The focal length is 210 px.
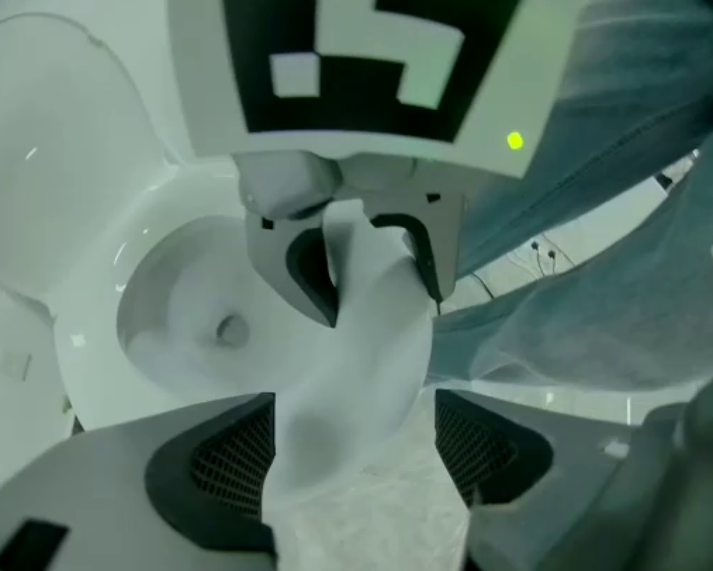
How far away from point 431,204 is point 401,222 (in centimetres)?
1.9

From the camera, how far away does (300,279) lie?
130mm

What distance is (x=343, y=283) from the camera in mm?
151

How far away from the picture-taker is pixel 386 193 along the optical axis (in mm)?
105

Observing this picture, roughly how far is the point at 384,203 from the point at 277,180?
0.185ft

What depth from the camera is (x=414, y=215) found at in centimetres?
11.1

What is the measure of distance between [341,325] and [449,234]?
0.313 feet

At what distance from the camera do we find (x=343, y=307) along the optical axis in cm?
15.1

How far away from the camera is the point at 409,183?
0.336 ft

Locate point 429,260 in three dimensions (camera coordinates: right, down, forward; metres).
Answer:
(0.046, -0.015, 0.128)

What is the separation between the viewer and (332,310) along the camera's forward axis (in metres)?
0.147

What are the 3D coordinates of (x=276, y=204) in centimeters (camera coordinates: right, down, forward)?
(-3.3, -3.3, 8.1)

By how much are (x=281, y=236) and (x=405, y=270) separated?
0.271 feet

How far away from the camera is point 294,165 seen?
7.1 cm

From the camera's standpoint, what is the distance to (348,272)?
0.490 ft

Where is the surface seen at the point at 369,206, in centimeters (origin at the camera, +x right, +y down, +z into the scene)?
(0.7, -4.2, 10.9)

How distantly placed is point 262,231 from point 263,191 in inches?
1.56
